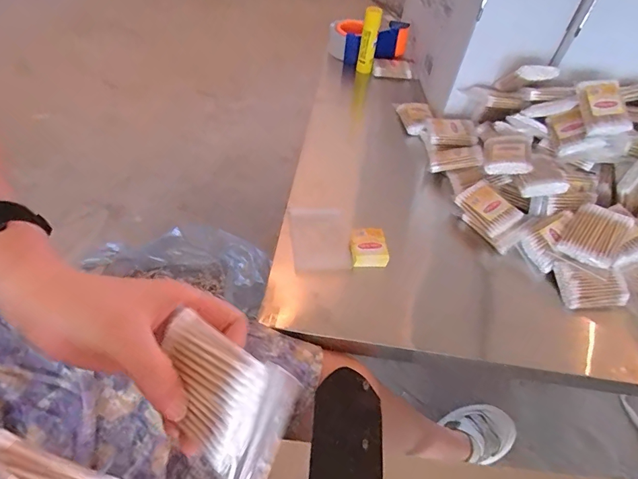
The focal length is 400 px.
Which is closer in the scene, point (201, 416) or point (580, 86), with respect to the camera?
point (201, 416)

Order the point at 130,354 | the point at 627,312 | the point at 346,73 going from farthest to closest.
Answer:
1. the point at 346,73
2. the point at 627,312
3. the point at 130,354

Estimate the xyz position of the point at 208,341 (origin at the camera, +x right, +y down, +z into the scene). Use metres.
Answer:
(-0.061, 0.056, 0.221)

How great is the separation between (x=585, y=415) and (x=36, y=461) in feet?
3.63

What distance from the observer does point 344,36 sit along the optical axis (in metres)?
0.78

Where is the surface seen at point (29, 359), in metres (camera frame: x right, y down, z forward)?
(-0.224, 0.093, 0.310)

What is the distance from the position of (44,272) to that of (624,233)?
0.58m

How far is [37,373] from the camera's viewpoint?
12.21 inches

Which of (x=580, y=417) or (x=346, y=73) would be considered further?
(x=580, y=417)

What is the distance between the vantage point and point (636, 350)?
1.463 feet

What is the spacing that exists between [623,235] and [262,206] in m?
1.24

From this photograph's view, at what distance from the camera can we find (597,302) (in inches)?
18.39

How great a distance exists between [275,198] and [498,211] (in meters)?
1.12

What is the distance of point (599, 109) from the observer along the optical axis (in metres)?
0.53

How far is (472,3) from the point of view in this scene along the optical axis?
0.64 metres

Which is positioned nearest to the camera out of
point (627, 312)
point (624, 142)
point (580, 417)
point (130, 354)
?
point (130, 354)

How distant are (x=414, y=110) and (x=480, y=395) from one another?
63.4 cm

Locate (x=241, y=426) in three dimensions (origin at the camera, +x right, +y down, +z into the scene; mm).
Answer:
(-39, 94, 202)

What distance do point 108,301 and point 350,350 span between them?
0.877 ft

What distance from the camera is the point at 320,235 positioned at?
50.3 cm

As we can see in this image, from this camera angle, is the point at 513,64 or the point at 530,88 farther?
the point at 513,64

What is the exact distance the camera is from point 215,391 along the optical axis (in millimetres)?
208

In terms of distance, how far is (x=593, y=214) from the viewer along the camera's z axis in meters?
0.49
